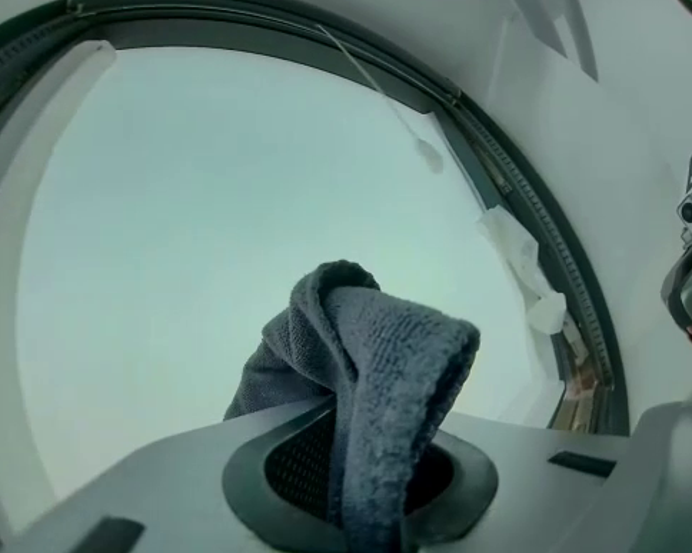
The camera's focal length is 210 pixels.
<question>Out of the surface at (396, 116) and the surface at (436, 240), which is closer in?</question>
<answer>It looks like the surface at (436, 240) is nearer.</answer>
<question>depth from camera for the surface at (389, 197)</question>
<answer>That's 0.318 m.</answer>
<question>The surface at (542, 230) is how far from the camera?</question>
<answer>The camera is 0.340 m from the surface at (542, 230).</answer>
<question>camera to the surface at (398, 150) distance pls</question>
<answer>Close to 0.382 m.</answer>
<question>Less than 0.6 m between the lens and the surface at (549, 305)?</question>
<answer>yes</answer>
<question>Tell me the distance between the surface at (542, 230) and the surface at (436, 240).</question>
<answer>I get 0.250 m.</answer>
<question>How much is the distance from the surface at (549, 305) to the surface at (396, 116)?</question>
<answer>It's about 0.522 m.</answer>
